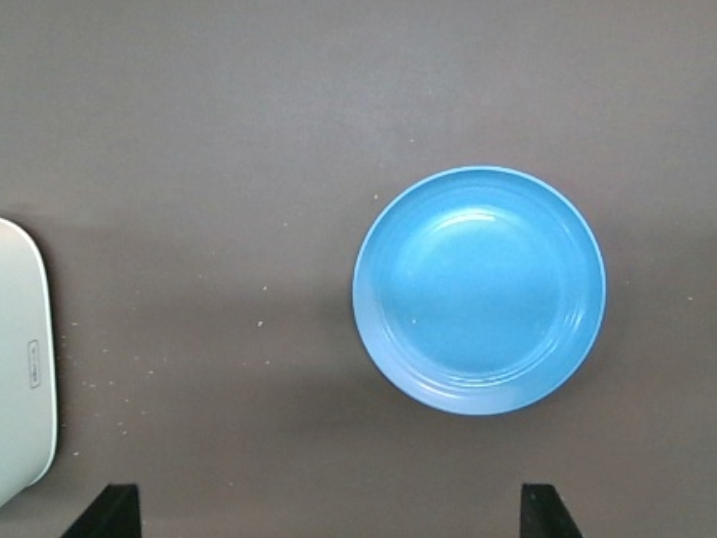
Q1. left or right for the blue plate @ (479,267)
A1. To bring the tool in line with the blue plate @ (479,267), nudge it right.

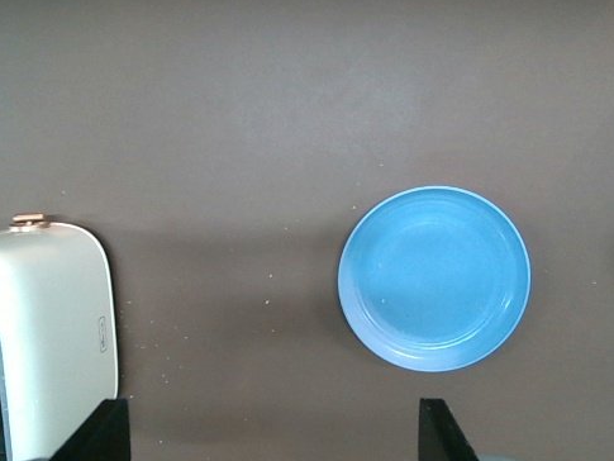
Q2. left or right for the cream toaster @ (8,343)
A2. To bring the tool in line with the cream toaster @ (8,343), nudge it left.

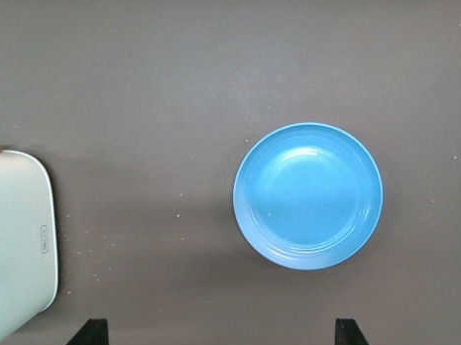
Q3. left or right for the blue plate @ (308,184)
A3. To bring the tool in line with the blue plate @ (308,184), nudge it right.

